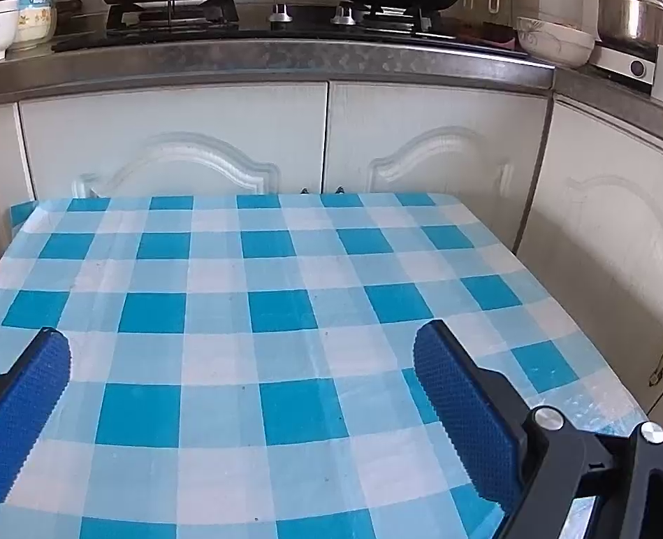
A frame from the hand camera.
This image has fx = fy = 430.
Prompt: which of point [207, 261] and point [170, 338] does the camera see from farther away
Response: point [207, 261]

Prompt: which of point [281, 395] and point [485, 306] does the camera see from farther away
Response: point [485, 306]

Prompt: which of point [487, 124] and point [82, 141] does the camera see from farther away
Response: point [487, 124]

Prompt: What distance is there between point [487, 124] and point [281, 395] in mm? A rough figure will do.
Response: roughly 538 millimeters

